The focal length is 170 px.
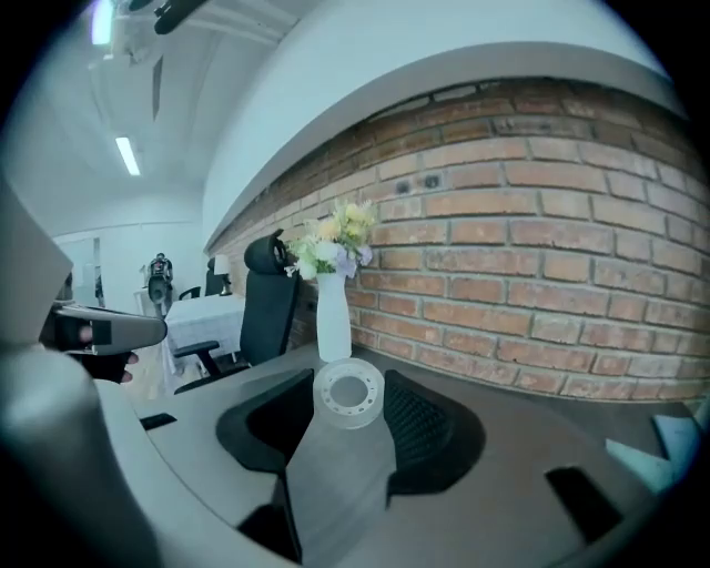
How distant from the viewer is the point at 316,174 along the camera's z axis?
56.1cm

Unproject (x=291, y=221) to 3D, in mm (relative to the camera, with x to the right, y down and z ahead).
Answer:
(-276, -289, 702)

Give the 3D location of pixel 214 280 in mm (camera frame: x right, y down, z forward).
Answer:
(-1580, -65, 1607)

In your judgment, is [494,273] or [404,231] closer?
[494,273]

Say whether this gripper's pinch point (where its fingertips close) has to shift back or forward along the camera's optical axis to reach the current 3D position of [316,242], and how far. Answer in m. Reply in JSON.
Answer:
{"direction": "forward", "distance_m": 0.238}

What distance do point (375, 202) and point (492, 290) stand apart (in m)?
0.354

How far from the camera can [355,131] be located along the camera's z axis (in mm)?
425

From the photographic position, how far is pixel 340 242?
353mm

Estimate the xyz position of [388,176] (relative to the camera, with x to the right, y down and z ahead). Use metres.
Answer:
(0.095, -0.287, 0.392)

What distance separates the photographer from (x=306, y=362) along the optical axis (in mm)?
425

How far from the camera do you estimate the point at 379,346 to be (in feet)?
1.549

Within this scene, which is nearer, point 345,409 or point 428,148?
point 345,409

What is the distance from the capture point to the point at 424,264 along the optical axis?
1.216 feet

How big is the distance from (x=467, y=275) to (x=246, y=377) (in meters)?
0.557

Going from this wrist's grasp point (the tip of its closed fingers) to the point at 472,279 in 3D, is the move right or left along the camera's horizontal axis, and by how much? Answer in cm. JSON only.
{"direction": "right", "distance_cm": 25.6}

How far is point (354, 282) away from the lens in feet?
1.669

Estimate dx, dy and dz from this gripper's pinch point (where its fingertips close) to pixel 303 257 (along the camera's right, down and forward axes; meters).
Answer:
(-0.107, -0.117, 0.270)

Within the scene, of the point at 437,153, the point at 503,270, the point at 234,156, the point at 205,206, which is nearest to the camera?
the point at 503,270

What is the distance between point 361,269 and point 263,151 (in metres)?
0.668

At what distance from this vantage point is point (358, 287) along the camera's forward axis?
1.643ft

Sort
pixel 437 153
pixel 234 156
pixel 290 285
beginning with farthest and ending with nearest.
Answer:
pixel 234 156, pixel 290 285, pixel 437 153

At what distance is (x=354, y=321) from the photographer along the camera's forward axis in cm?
52.6

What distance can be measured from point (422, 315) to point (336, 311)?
0.210 metres

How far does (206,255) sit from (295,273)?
13.630 feet

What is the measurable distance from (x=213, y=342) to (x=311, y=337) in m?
0.572

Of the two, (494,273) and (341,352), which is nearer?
(494,273)

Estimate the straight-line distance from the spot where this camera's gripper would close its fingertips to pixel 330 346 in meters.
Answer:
0.340
